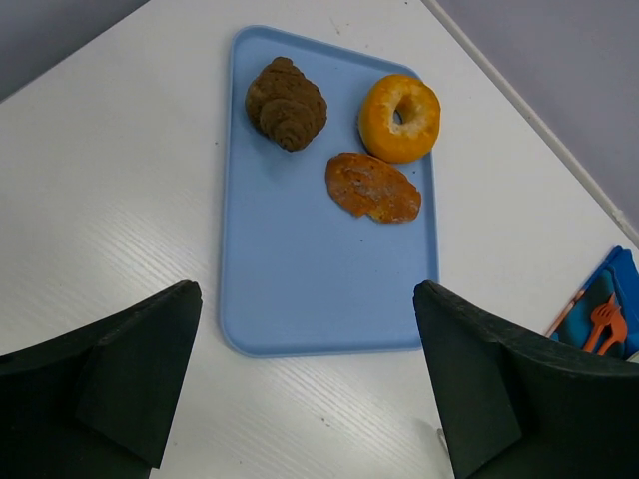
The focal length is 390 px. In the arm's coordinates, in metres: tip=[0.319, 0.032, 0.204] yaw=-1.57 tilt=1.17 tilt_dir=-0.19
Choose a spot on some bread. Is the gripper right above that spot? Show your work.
Bread: at (364, 185)
Where the gripper would land: (222, 316)
Error right in the picture: about 0.121 m
Error up in the picture: about 0.122 m
Picture right, in the arm's axes = (cos(yaw), sin(yaw)) = (cos(-1.57), sin(-1.57)) = (0.001, -1.000)
Picture up, in the arm's axes = (-sin(yaw), cos(yaw)) = (1.000, 0.001)
Move = error right * picture right + error up * picture up = 0.121 * (0.001, -1.000) + 0.122 * (1.000, 0.001) = (0.122, -0.121) m
New position = tip + move = (0.319, 0.032) + (0.122, -0.121) = (0.441, -0.089) m
Distance to move = sqrt(0.122^2 + (-0.121)^2) = 0.172 m
Lined up (within 0.02 m)? 0.172 >= 0.02, so no
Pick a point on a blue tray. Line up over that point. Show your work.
Blue tray: at (320, 279)
Where the gripper would land: (222, 316)
Error right in the picture: about 0.088 m
Error up in the picture: about 0.035 m
Picture right, in the arm's axes = (cos(yaw), sin(yaw)) = (cos(-1.57), sin(-1.57)) = (0.001, -1.000)
Picture up, in the arm's axes = (-sin(yaw), cos(yaw)) = (1.000, 0.001)
Move = error right * picture right + error up * picture up = 0.088 * (0.001, -1.000) + 0.035 * (1.000, 0.001) = (0.035, -0.088) m
New position = tip + move = (0.319, 0.032) + (0.035, -0.088) = (0.354, -0.056) m
Distance to move = sqrt(0.035^2 + (-0.088)^2) = 0.095 m
Lined up before the move (within 0.02 m)? 0.095 >= 0.02, so no
